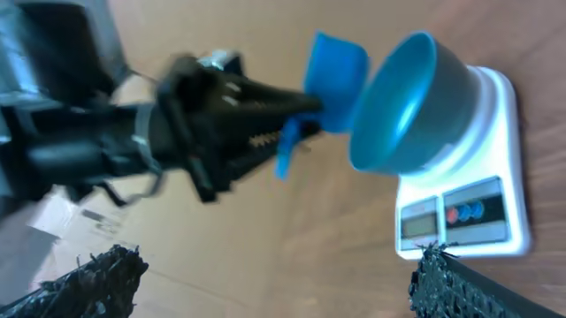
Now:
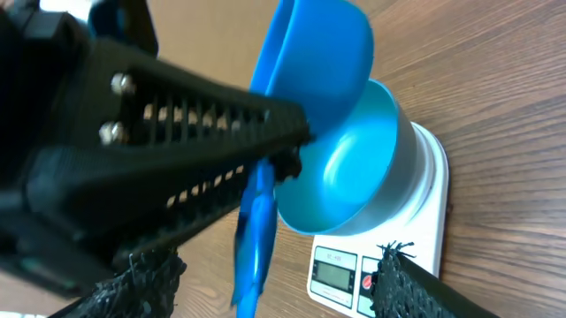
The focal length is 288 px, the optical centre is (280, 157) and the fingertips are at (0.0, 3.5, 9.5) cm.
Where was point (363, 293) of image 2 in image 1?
[452, 225]
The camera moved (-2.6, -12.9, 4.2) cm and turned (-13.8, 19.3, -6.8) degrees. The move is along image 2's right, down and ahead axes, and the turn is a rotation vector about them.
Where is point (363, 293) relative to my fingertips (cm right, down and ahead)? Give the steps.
Match in image 1: (452, 225)
Lens distortion: small
Corrected for the turn = (452, 225) rotated by (13.8, -19.3, 6.8) degrees = (332, 162)
Shift in y = 162 − 293 = -131 px
Pixels from centre = 162 − 157 = 5 px
Depth = (focal length × move down − pixels from centre × move ahead) / shift = (288 × (-12.9) − 5 × 4.2) / (-131) = (-3715.2 − 21) / (-131) = -3736.2 / (-131) = 28.5 cm
Right of the camera ≈ 8.3 cm
Down from the camera ≈ 13.6 cm
Offset = (right, down, depth) − fingertips = (8.3, 13.6, 28.5) − (0.0, 3.5, 9.5) = (8.3, 10.1, 19.0) cm
Is that point where the fingertips would close? no
